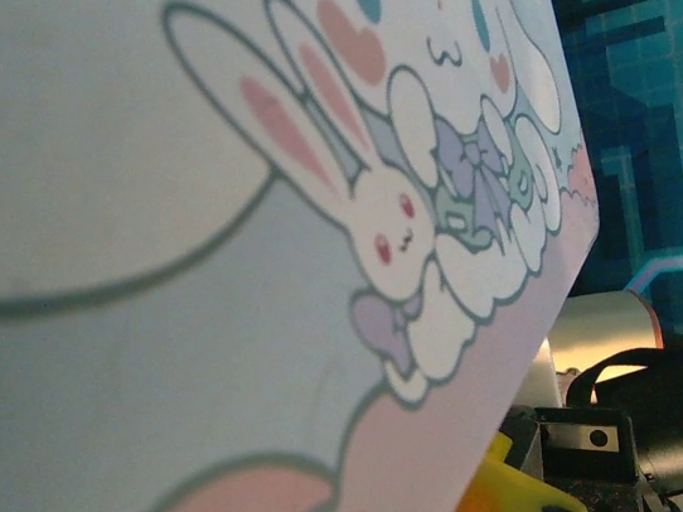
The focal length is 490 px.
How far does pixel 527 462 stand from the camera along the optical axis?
5.69 inches

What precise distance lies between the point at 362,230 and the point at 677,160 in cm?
67.6

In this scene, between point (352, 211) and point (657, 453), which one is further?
point (657, 453)

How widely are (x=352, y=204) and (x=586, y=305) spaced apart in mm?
471

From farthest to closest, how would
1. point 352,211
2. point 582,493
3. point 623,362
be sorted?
point 623,362
point 582,493
point 352,211

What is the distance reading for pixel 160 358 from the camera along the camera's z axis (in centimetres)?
4.1

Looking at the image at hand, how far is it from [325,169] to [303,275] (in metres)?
0.014

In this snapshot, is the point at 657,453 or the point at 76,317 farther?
the point at 657,453

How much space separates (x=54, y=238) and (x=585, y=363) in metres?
0.468

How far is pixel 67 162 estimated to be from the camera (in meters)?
0.039

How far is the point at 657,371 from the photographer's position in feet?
0.757

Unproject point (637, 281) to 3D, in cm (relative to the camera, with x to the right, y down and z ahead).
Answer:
(36.7, 3.2, 60.1)

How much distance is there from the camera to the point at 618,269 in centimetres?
61.0

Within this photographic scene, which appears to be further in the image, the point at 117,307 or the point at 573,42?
the point at 573,42

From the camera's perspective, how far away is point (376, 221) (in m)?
0.063

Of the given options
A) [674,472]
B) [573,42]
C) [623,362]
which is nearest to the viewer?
[674,472]

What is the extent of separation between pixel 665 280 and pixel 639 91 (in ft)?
0.775

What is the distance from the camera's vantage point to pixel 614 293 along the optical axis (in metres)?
0.485

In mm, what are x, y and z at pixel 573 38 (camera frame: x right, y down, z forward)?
(301, -281, 636)

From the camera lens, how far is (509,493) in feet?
0.209

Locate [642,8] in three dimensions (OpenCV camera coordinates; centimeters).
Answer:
(37.3, -30.7, 60.9)

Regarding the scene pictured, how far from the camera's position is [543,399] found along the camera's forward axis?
0.191 metres
